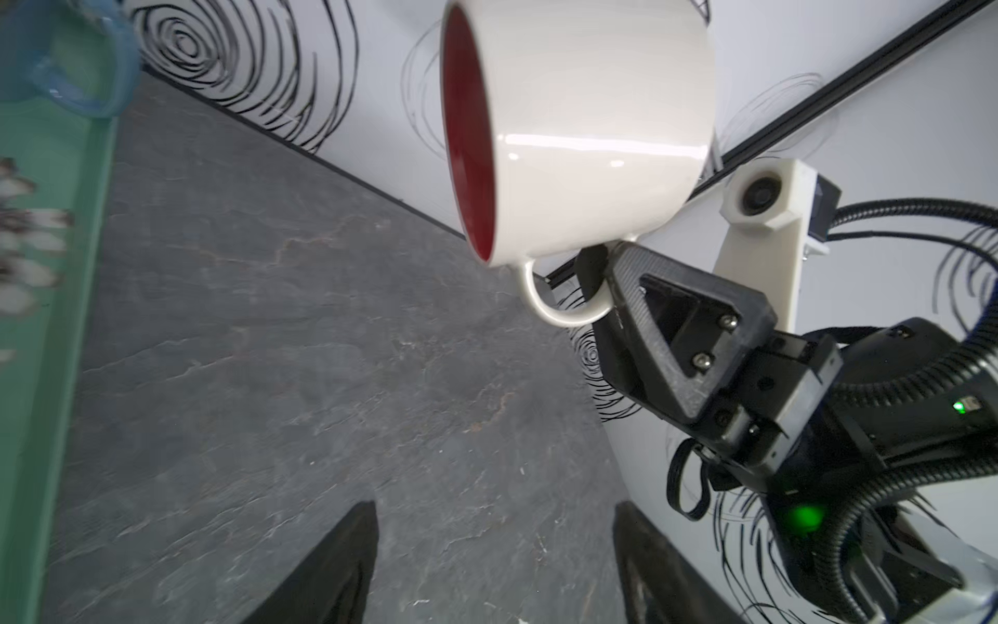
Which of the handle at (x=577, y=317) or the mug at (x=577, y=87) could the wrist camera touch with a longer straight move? the handle
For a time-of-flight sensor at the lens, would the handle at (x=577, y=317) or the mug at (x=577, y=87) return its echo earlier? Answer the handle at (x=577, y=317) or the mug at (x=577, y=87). the mug
